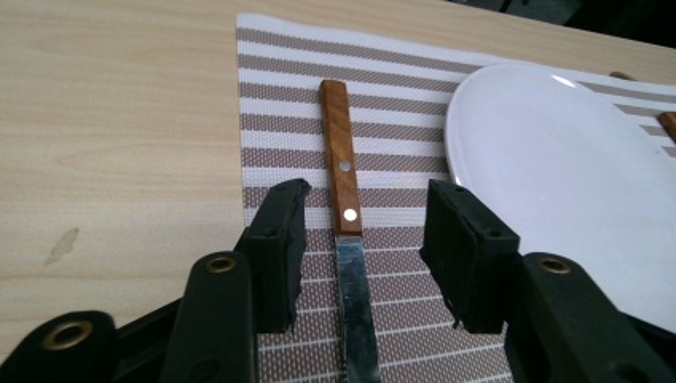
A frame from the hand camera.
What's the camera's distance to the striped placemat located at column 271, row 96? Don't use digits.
twenty centimetres
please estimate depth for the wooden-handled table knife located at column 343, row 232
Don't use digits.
sixteen centimetres
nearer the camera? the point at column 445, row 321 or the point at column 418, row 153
the point at column 445, row 321
